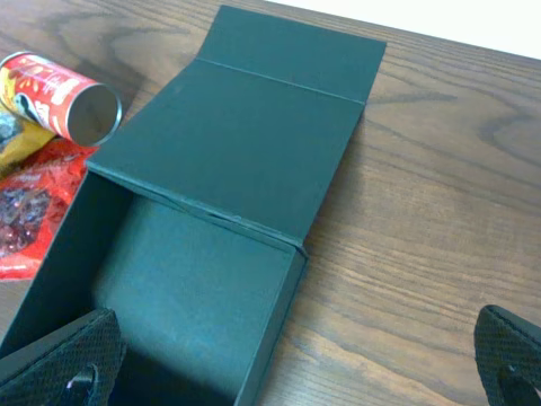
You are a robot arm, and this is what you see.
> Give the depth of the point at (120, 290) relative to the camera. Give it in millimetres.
374 mm
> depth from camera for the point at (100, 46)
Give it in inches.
17.9 in
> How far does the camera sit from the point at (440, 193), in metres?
0.340 m
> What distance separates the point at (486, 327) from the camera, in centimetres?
8.5 cm
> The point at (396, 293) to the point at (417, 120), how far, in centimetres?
17.3 cm
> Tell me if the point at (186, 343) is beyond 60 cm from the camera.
nope
